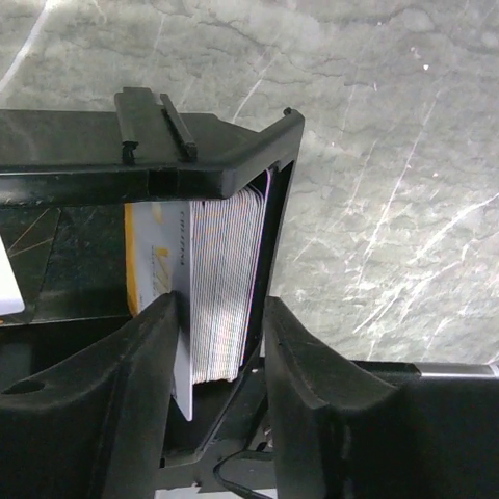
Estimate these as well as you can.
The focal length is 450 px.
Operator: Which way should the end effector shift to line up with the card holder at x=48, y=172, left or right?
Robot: left
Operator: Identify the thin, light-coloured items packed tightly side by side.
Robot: They are a stack of plastic-looking cards.
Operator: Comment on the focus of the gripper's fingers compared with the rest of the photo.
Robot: The dark fingers in the foreground look soft and blurry, while the things beyond them are sharper.
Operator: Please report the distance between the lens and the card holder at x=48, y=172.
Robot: 9.8cm
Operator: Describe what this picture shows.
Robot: A black gripper reaches toward a stack of thin white cards standing in a black plastic holder, on a grey marble-patterned surface.
